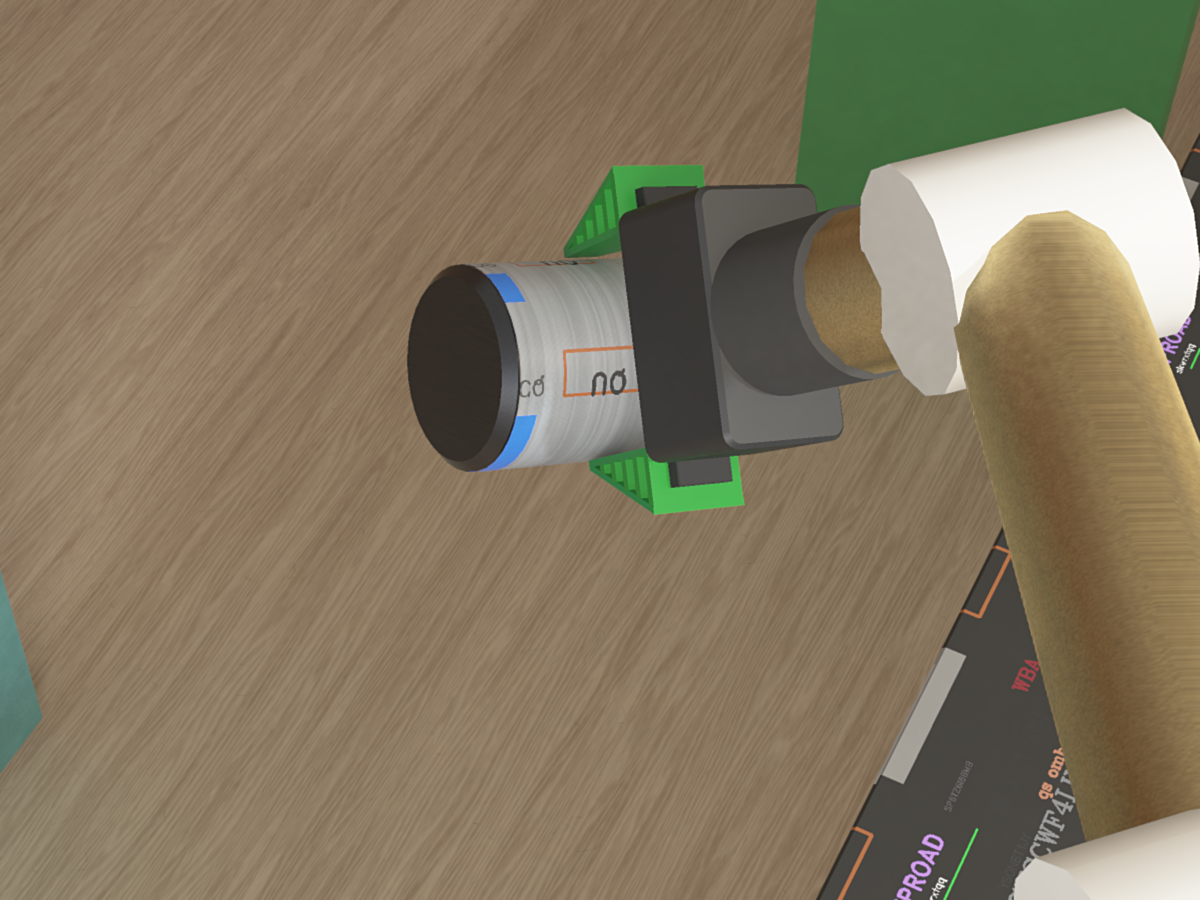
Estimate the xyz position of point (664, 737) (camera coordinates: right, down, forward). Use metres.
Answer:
(0.058, 0.258, 2.222)

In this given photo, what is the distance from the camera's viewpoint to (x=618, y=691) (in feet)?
7.384

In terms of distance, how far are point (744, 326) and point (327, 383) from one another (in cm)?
171.4

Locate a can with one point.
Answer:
[525,364]

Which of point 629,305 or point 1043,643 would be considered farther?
point 629,305

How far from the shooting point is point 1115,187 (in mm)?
687

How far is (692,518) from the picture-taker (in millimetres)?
2374

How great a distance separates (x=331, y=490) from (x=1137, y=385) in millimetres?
1815

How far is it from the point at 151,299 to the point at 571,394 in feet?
5.675

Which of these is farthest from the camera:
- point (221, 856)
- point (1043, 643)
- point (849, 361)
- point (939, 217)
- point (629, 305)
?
point (221, 856)

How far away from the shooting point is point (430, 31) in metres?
2.788

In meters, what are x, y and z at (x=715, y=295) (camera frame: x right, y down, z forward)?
(0.037, -0.050, 0.794)

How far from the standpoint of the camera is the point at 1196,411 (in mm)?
1260

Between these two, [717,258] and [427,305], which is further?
[427,305]

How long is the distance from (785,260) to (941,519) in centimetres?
164.1

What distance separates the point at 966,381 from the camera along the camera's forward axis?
667 mm

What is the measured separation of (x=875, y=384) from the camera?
8.145 ft

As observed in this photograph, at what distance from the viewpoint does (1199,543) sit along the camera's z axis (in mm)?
561
